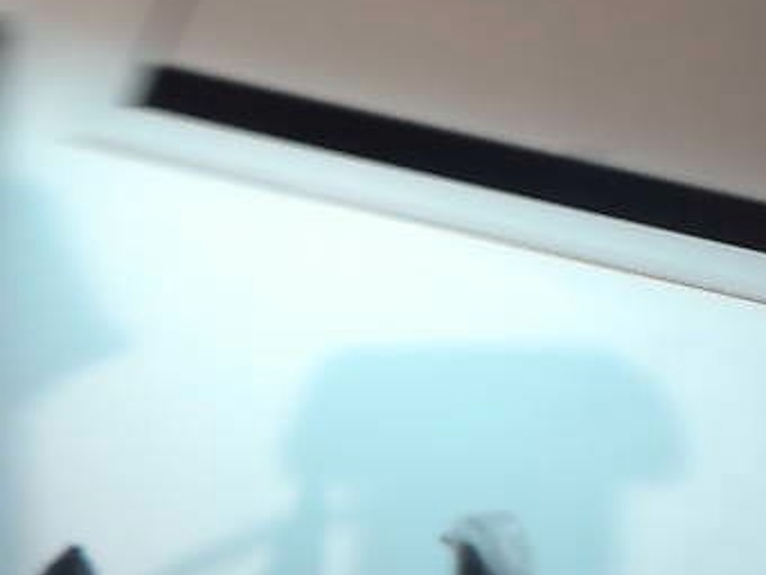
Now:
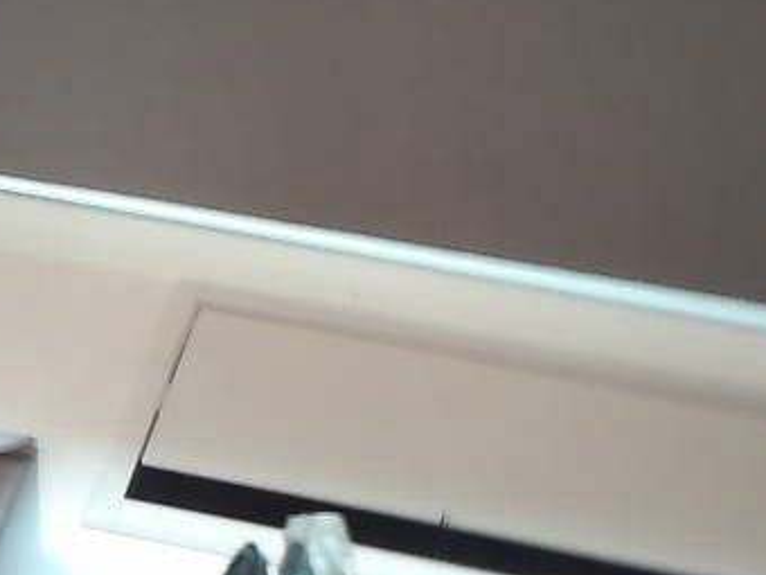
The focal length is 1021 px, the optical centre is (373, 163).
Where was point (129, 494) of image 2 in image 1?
[141, 102]
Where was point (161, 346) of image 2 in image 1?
out of view
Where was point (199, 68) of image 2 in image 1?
out of view
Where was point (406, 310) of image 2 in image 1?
out of view
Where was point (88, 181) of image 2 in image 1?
out of view
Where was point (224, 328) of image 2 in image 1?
out of view
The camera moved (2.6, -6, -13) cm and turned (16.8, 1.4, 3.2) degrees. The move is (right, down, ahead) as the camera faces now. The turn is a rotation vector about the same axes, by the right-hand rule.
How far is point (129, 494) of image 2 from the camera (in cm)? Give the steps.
Same point in image 1: (141, 102)
Lens distortion: small
Without the rotation = (141, 102) rotated by (-16.8, -1.4, -3.2) degrees = (113, 421)
Parallax in y = 421 − 494 = -73 px
Pixels from centre = 421 − 163 = 258 px
Depth = (focal length × move down − pixels from centre × move ahead) ÷ parallax = (1021 × (-6) − 258 × (-13)) ÷ (-73) = (-6126 − (-3354)) ÷ (-73) = -2772 ÷ (-73) = 38.0 cm
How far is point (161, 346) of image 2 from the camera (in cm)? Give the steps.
Same point in image 1: out of view, so can't triangulate
Estimated depth ≈ 43.8 cm
